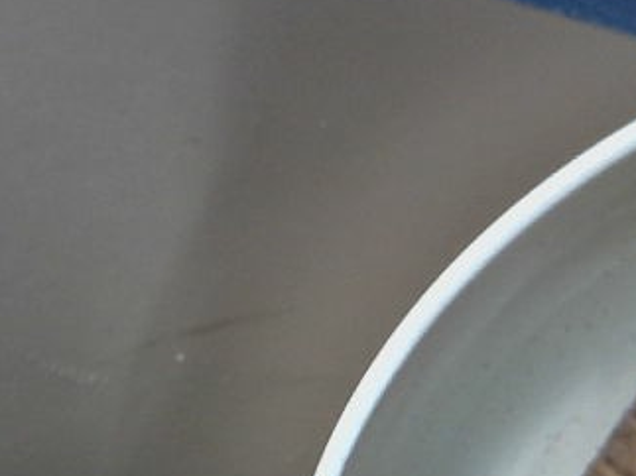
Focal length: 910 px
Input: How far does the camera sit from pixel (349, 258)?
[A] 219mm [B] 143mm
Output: [B]
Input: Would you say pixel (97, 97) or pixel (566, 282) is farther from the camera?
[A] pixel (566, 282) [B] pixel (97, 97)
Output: [A]
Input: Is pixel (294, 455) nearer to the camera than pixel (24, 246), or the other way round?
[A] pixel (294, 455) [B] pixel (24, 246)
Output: [B]
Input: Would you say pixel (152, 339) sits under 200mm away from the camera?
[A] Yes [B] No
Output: [A]
